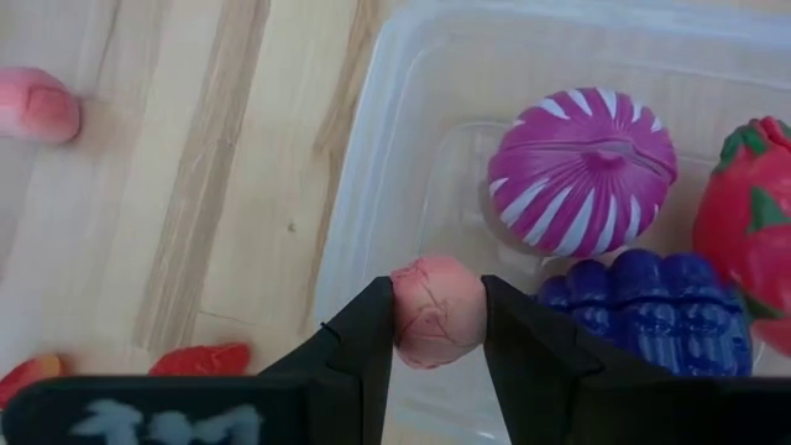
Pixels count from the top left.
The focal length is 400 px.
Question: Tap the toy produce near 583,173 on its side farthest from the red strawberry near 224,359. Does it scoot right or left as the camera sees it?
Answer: left

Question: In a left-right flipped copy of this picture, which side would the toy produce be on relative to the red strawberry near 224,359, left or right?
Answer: left

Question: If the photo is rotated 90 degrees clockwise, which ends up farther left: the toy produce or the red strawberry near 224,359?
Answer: the red strawberry

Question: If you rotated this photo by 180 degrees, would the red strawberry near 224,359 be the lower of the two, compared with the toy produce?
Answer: no

